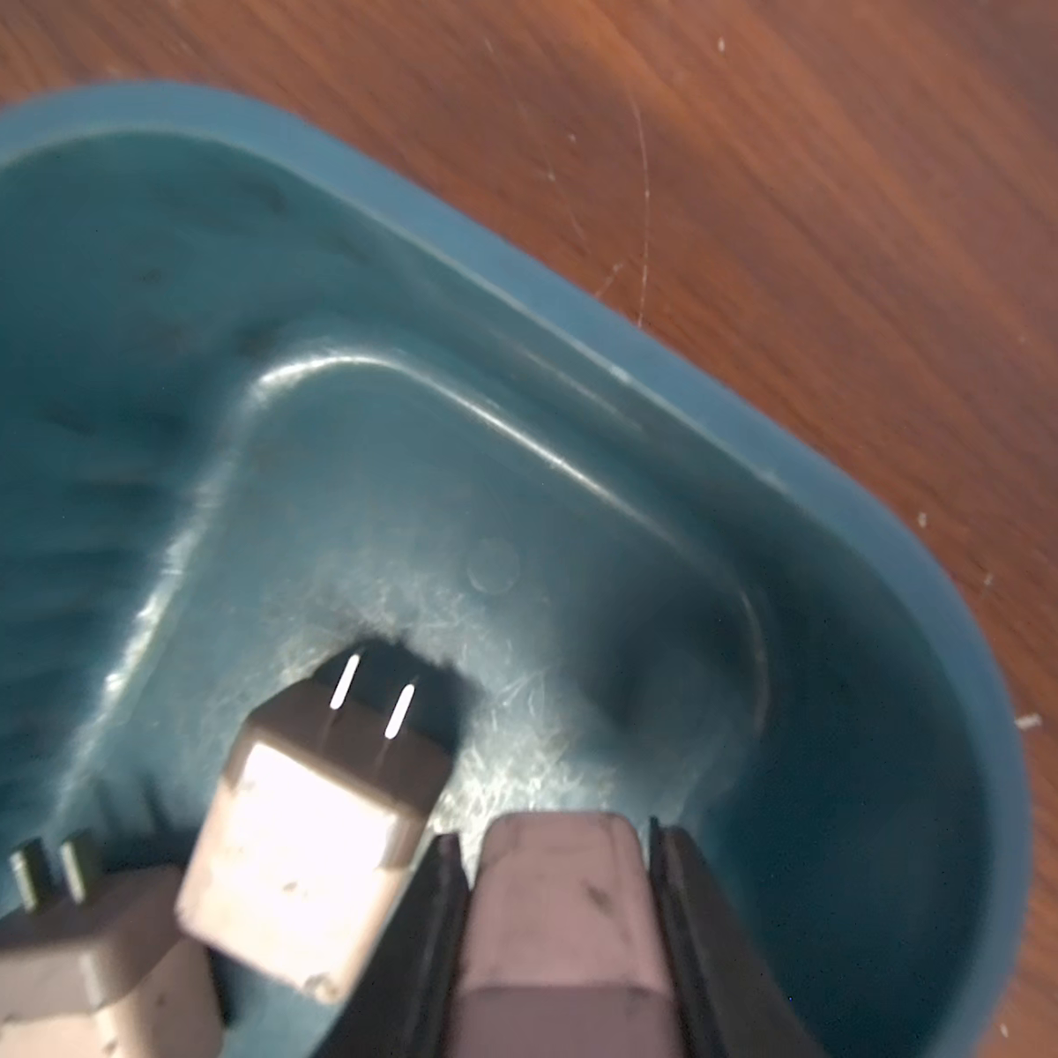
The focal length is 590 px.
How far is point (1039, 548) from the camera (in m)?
0.125
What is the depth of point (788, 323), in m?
0.125
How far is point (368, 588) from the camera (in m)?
0.136
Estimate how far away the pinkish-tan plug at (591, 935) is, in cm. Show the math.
Actual size ≈ 2.3 cm
Edges: (465, 935), (661, 935)
Size in pixels = 661 - 465 = 196 px
Distance from the camera = focal length * actual size / size in pixels = 590 * 2.3 / 196 = 6.9 cm
